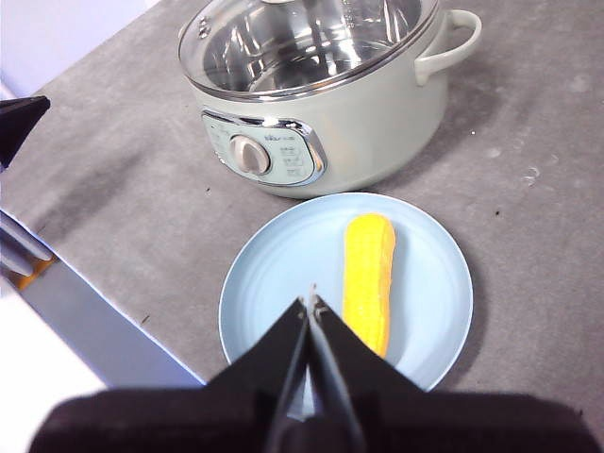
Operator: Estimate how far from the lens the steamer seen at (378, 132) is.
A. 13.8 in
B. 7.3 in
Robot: A
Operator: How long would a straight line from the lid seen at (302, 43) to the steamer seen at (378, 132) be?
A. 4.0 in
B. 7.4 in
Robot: B
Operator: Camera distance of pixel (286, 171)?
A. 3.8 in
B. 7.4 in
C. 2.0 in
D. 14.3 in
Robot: D
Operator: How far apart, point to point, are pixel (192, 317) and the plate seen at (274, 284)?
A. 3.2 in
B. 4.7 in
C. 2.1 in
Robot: A
